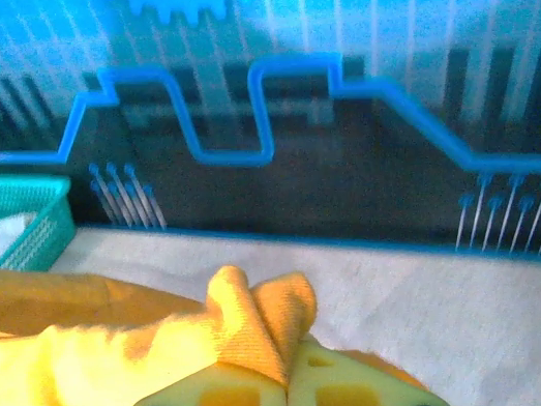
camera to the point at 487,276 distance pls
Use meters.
Approximately 0.541 m.
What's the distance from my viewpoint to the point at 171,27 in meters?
Approximately 0.492 m.
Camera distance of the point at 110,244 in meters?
Approximately 0.737 m.
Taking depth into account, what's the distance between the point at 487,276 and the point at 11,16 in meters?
Approximately 0.724 m.
